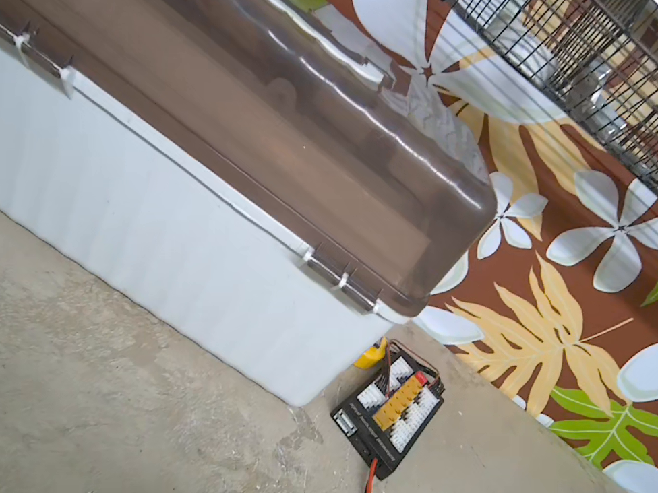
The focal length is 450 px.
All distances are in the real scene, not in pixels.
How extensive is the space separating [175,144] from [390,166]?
0.123 metres

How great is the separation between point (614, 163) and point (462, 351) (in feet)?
0.923

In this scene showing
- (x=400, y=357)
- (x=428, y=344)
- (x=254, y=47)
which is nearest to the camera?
(x=254, y=47)

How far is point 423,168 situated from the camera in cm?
25.6

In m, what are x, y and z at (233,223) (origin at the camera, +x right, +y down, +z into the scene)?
(-0.060, -0.012, 0.282)

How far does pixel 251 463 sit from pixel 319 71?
0.242 m

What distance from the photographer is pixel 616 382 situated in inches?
23.77

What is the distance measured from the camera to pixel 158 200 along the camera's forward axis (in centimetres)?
28.6

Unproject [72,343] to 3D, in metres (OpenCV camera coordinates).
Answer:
(-0.171, 0.061, 0.291)

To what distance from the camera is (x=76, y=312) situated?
308 millimetres

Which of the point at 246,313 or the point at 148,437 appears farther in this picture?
the point at 246,313

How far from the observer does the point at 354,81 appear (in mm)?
253

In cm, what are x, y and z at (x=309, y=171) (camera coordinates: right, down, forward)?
(-1.2, -3.9, 26.6)

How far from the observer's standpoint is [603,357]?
594 mm

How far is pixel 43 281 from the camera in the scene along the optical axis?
31.0 cm

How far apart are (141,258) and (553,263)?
1.557 feet

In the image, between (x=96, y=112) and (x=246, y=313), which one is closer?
(x=96, y=112)

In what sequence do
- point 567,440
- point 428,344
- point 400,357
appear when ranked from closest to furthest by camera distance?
point 400,357
point 428,344
point 567,440

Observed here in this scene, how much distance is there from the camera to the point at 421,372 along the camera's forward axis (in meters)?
0.475

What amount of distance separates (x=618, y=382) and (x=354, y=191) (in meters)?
0.539

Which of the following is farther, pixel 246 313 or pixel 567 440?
pixel 567 440

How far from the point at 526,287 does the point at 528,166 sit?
0.145 metres

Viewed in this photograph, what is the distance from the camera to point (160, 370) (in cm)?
31.4
